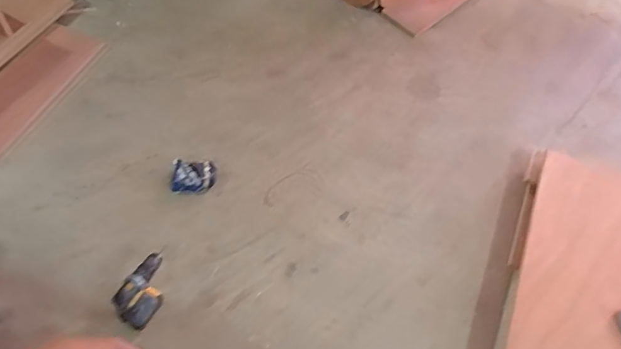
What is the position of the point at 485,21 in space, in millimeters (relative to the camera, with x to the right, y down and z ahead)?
(767, -674, 2233)

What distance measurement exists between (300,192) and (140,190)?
0.542 meters

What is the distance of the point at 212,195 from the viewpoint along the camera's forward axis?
1659 millimetres

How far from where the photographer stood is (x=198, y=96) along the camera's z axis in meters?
1.866

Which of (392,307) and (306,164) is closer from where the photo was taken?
(392,307)

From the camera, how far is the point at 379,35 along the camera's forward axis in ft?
7.001

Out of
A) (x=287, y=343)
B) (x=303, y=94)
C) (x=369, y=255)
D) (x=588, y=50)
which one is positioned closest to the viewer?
(x=287, y=343)

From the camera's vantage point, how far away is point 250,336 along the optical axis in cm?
147.1

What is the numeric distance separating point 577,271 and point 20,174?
1.815 metres

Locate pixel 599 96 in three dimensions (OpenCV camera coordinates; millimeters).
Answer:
(1176, -320, 2111)

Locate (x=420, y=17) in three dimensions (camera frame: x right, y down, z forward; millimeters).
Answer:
(482, -687, 2212)

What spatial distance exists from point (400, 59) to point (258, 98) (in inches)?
24.14

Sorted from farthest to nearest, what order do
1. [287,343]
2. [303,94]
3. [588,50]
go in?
[588,50], [303,94], [287,343]

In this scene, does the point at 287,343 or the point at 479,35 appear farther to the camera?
the point at 479,35

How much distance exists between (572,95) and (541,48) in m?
0.257

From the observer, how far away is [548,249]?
1575mm

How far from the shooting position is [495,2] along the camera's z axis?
91.89 inches

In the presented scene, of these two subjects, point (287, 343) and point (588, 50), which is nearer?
point (287, 343)

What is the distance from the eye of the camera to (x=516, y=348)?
1.446 meters

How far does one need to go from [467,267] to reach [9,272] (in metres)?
1.436

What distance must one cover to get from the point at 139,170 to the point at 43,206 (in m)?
0.328

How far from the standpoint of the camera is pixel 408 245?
1.668 metres

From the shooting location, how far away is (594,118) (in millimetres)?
2061
